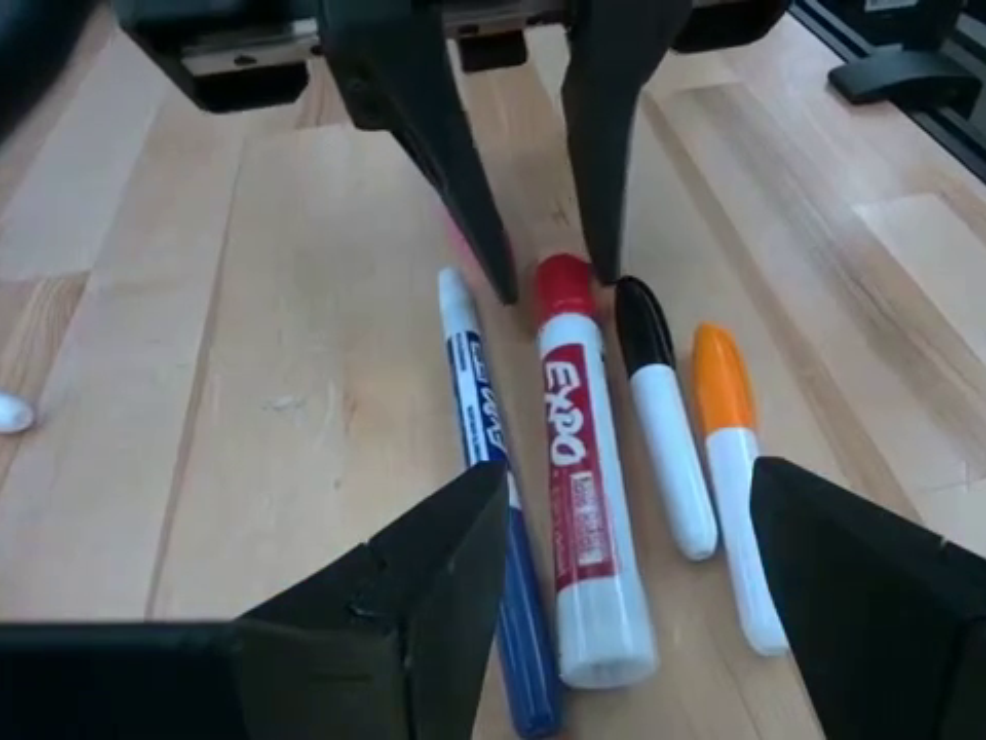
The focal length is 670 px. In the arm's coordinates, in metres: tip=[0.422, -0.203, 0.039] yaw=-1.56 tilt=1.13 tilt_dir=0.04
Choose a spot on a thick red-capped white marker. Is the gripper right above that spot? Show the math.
Thick red-capped white marker: pixel (582, 512)
Going straight down, the gripper lands at: (639, 578)
Offset right in the picture: about -0.011 m
Offset up in the picture: about 0.014 m
Picture right, in the arm's axes = (cos(yaw), sin(yaw)) = (cos(-1.56), sin(-1.56)) = (0.011, -1.000)
Picture up, in the arm's axes = (-sin(yaw), cos(yaw)) = (1.000, 0.011)
Move = offset right * picture right + offset up * picture up = -0.011 * (0.011, -1.000) + 0.014 * (1.000, 0.011) = (0.014, 0.011) m
Target = tip + move = (0.422, -0.203) + (0.014, 0.011) = (0.436, -0.192) m
Distance to move = sqrt(0.014^2 + 0.011^2) = 0.018 m
Lined up (within 0.02 m)? 0.018 < 0.02, so yes
